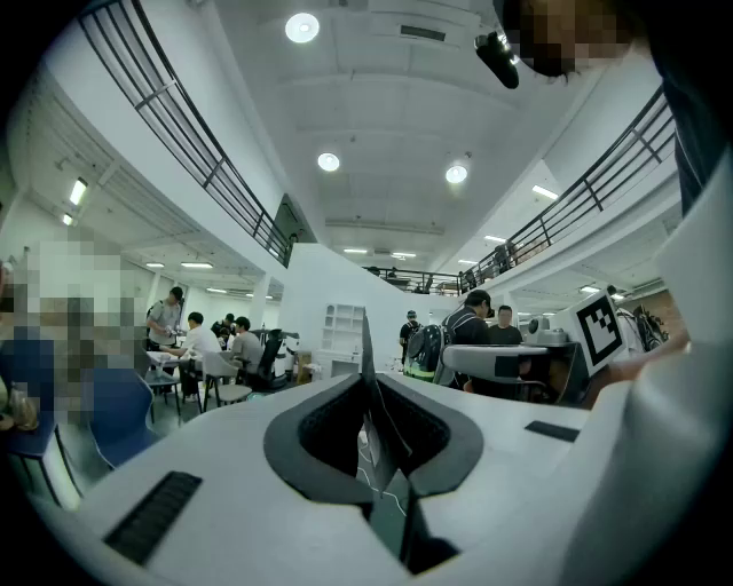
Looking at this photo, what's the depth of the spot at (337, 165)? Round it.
It's about 393 centimetres away.
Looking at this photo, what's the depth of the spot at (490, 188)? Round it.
It's about 435 centimetres away.
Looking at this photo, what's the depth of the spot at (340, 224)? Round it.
It's about 784 centimetres away.
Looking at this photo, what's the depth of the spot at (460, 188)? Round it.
It's about 502 centimetres away.
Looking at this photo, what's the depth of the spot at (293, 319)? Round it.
It's about 450 centimetres away.
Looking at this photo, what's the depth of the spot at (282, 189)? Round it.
It's about 457 centimetres away.
